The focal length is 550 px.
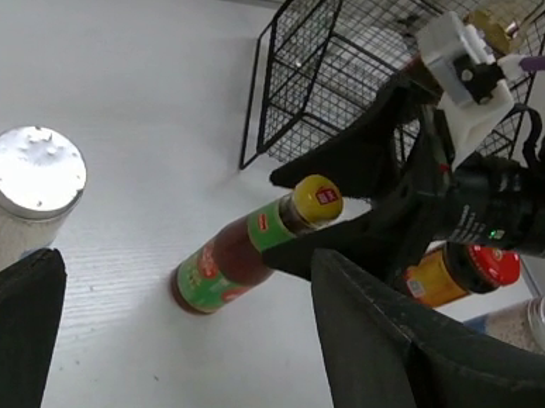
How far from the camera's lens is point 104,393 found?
40.2 cm

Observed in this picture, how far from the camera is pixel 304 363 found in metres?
0.521

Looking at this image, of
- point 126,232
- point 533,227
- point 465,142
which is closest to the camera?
point 465,142

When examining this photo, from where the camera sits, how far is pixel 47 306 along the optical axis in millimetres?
128

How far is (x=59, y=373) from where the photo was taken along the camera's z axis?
388 mm

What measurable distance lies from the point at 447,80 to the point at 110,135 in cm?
32.1

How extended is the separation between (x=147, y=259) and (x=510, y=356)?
1.378 feet

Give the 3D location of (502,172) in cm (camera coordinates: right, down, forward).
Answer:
(13.4, -1.9, 34.1)

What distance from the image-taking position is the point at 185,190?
1.743ft

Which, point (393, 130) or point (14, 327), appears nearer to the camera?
point (14, 327)

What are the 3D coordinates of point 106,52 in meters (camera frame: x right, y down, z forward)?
(-0.172, -0.157, 0.552)

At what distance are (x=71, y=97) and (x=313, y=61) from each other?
0.821 feet

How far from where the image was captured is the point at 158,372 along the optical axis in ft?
1.421

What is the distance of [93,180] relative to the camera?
1.564ft

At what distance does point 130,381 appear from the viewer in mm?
417

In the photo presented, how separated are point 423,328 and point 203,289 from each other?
14.35 inches

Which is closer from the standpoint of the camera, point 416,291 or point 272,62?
point 416,291

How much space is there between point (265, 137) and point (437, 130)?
321mm

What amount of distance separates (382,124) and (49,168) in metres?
0.218

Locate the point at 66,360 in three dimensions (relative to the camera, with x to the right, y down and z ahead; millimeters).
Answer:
(-153, 117, 395)

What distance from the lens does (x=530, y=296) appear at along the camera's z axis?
79.8 centimetres

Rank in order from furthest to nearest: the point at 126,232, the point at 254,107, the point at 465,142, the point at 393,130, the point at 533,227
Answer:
the point at 254,107
the point at 126,232
the point at 393,130
the point at 533,227
the point at 465,142

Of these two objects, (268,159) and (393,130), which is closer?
(393,130)
